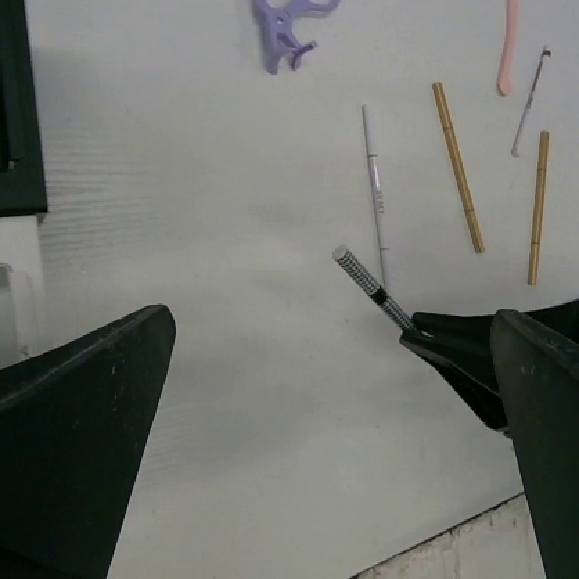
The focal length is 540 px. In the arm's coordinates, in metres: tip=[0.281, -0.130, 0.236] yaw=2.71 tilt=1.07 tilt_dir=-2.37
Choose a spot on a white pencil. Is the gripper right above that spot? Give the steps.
White pencil: pixel (364, 108)
Where the gripper would land: (145, 304)
Offset right in the image ~ 0.156 m
Offset up in the image ~ 0.150 m
Image right, in the arm's axes = (cos(yaw), sin(yaw)) = (cos(2.71), sin(2.71)) = (-0.908, 0.418)
Image up, in the arm's axes = (-sin(yaw), cos(yaw)) = (-0.418, -0.908)
Move = offset right * image right + offset up * image up = 0.156 * (-0.908, 0.418) + 0.150 * (-0.418, -0.908) = (-0.204, -0.071) m
Goal = tip + move = (0.281, -0.130) + (-0.204, -0.071) = (0.077, -0.201) m
Length of the move = sqrt((-0.204)**2 + (-0.071)**2) = 0.216 m
Lined up (within 0.02 m)? 0.216 >= 0.02, so no
